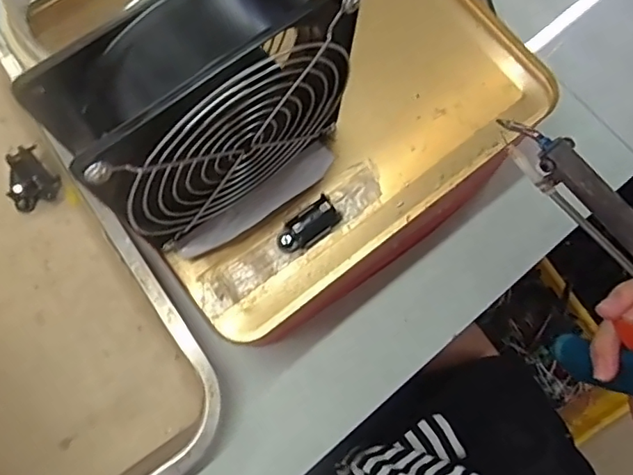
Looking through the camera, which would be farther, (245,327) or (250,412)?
(250,412)

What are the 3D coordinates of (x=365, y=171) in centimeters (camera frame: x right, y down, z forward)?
(2.7, -3.7, 29.3)

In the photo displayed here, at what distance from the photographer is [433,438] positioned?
0.46m

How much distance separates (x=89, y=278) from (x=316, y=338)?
0.485 feet

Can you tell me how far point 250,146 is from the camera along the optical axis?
22.9cm

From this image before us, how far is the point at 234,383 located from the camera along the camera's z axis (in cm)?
32.2

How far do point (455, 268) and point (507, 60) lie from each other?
0.419 feet

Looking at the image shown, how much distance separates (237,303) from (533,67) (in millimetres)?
216

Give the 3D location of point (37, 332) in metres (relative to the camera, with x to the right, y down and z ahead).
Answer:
(-0.171, 0.058, 0.323)

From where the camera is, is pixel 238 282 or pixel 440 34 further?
pixel 440 34

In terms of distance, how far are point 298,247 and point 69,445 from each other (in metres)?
0.18

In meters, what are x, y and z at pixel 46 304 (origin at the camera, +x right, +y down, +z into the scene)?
(-0.168, 0.041, 0.327)

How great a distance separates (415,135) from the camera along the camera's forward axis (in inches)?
11.73

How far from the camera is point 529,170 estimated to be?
0.831 feet

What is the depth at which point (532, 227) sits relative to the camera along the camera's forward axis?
30.7cm

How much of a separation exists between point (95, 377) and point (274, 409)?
0.11m

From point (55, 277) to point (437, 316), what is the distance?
0.24 meters

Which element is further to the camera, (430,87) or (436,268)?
(436,268)

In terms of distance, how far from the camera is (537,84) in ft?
1.00

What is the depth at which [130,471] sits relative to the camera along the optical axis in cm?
30.6

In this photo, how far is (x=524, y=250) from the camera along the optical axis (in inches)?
12.34
